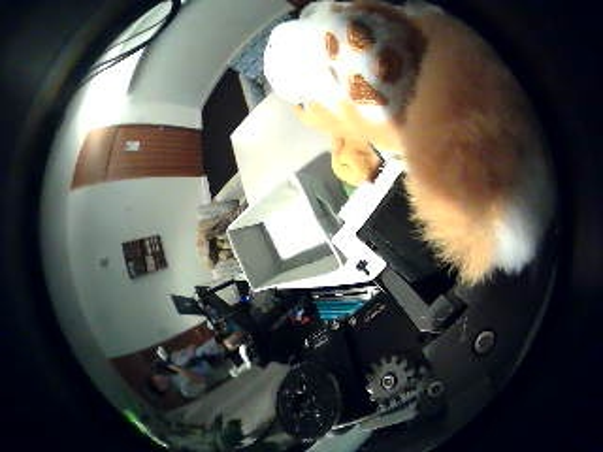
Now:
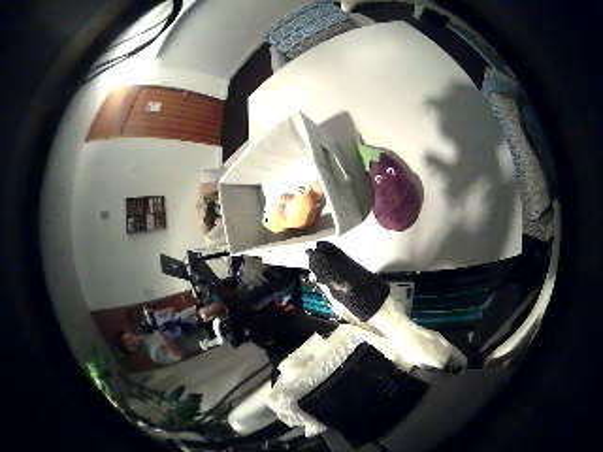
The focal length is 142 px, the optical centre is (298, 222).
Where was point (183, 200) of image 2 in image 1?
[179, 237]
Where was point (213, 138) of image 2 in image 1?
[196, 169]
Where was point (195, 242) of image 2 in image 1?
[200, 277]
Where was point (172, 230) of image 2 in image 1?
[173, 268]
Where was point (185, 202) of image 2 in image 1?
[181, 238]
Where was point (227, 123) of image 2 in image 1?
[206, 151]
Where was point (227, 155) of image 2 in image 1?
[214, 185]
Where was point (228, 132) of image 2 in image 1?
[210, 161]
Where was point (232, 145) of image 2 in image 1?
[218, 176]
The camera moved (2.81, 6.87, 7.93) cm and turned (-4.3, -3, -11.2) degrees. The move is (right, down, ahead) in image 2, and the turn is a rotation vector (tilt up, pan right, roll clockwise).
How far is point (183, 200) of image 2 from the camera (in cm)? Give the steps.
In image 1: (179, 237)
Lens distortion: too large to triangulate
Estimated depth ≈ 199.1 cm
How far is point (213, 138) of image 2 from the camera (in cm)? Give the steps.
In image 1: (196, 169)
Lens distortion: too large to triangulate
Estimated depth ≈ 237.9 cm
